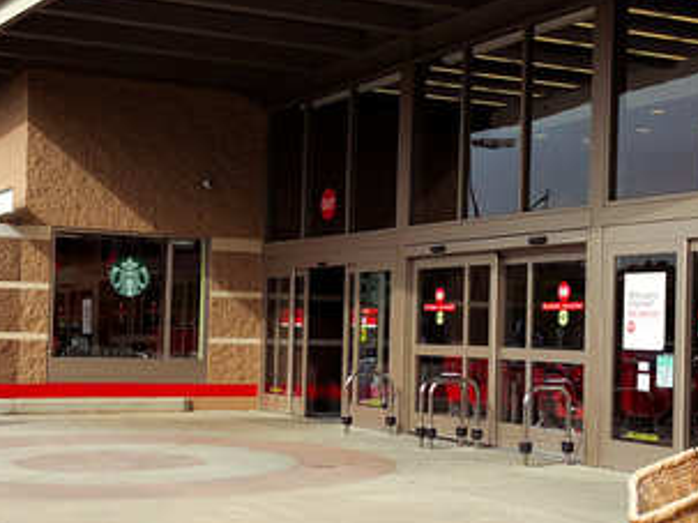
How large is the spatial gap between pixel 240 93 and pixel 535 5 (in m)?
8.04

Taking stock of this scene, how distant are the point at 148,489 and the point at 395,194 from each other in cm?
830

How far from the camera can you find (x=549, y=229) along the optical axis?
1536 cm

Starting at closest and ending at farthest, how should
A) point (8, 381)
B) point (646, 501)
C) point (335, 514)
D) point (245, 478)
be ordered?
1. point (646, 501)
2. point (335, 514)
3. point (245, 478)
4. point (8, 381)

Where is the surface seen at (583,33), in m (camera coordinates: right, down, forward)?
(2.79, -2.70, 15.54)

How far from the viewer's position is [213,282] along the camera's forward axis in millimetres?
22609

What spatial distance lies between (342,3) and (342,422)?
6223 millimetres

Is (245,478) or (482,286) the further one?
(482,286)

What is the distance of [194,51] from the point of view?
20240mm

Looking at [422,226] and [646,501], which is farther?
[422,226]

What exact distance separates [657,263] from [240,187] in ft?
34.6

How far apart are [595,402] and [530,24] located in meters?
4.86

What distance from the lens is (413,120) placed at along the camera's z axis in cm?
1867

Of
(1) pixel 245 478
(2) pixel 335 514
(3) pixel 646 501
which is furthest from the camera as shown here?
(1) pixel 245 478

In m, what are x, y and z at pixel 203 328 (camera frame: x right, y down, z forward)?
(-2.55, 1.18, 22.62)

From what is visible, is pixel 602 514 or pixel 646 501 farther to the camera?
pixel 602 514

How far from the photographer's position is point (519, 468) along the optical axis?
46.4 ft

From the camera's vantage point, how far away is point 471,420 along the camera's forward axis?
660 inches

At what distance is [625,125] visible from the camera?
1450 cm

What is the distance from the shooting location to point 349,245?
2000 centimetres

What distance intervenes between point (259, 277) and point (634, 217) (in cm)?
1014

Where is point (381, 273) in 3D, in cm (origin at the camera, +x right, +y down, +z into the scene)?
(48, 18, 1940)

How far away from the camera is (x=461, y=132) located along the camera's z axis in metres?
17.4
